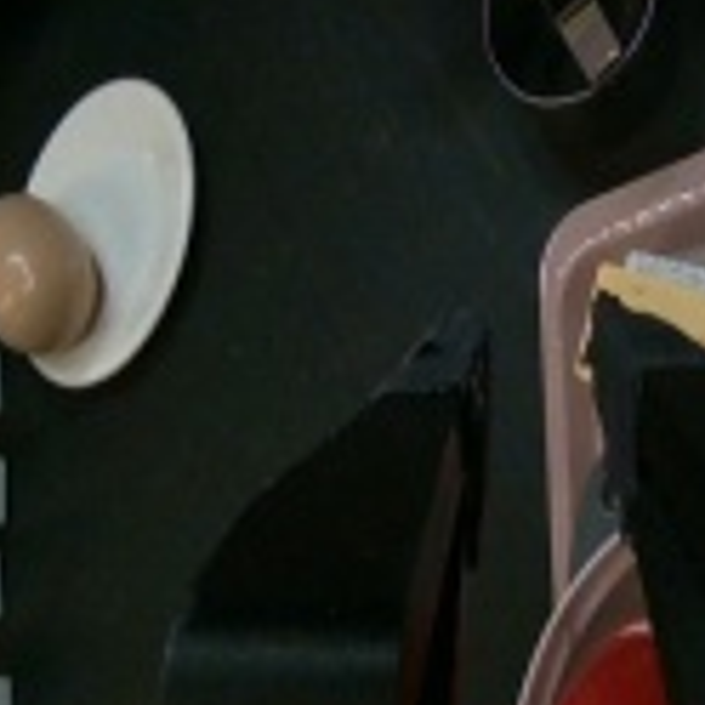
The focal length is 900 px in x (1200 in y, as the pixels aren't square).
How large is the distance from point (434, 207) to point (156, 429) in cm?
13.8

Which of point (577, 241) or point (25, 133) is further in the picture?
point (25, 133)

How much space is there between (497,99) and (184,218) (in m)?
0.145

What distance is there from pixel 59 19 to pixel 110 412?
6.89 inches

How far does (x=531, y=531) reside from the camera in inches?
11.40

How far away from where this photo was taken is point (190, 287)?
39.3 centimetres

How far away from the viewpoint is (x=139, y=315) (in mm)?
401

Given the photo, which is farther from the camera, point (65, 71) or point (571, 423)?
point (65, 71)

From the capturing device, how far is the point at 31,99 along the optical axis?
481mm

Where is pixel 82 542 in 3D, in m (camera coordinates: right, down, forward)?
(-0.110, 0.058, 0.399)

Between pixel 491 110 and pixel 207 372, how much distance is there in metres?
0.141

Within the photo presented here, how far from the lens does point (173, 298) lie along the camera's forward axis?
15.61 inches

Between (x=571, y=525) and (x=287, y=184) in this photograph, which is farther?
(x=287, y=184)

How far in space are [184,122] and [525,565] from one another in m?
0.224

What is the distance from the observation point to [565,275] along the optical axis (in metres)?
0.282

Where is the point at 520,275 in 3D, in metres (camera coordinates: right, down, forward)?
(0.059, -0.020, 0.308)

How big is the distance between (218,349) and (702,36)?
210 millimetres

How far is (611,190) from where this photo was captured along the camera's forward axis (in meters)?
0.294

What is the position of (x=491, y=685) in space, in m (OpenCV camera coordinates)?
(0.045, 0.079, 0.289)

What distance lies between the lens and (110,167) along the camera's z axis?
43.1 cm

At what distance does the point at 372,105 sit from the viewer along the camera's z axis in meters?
0.359
